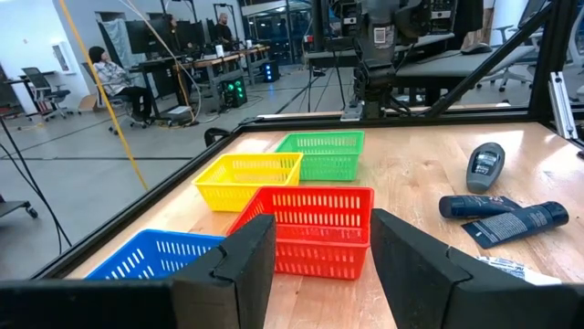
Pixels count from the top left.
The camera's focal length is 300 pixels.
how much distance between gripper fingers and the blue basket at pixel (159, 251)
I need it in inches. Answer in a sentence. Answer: Measured from the fingertips, the blue basket is 11.6 inches away.
